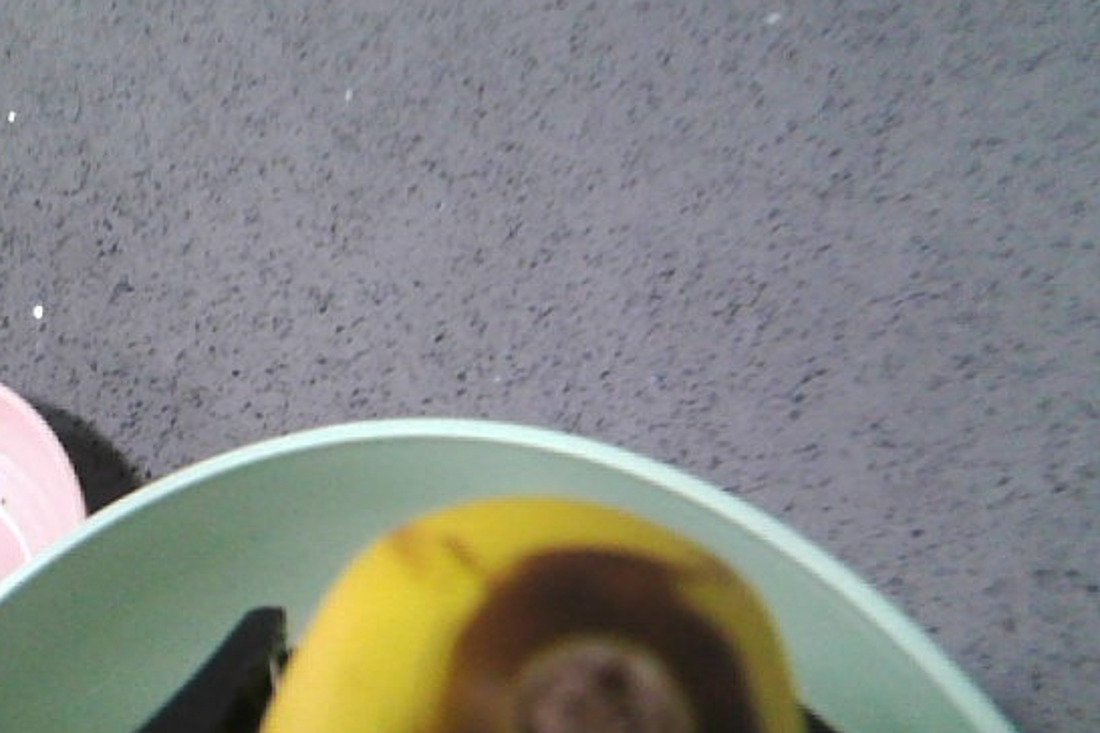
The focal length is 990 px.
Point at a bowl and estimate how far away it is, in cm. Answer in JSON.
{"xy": [65, 659], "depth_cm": 18.7}
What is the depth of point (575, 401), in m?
0.284
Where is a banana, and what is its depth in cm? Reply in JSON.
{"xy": [534, 709], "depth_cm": 6.8}
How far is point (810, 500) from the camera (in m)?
0.255
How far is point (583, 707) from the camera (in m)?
0.068
